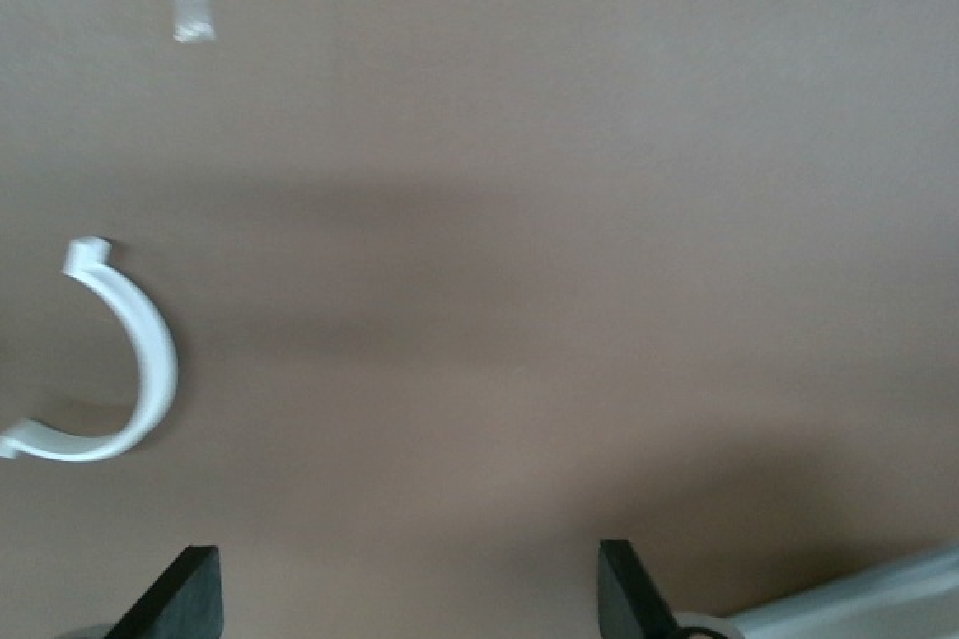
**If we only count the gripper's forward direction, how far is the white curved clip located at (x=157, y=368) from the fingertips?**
approximately 30.4 cm

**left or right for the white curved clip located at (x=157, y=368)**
left

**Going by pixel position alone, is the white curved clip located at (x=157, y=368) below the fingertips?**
no

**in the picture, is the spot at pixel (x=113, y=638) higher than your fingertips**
no

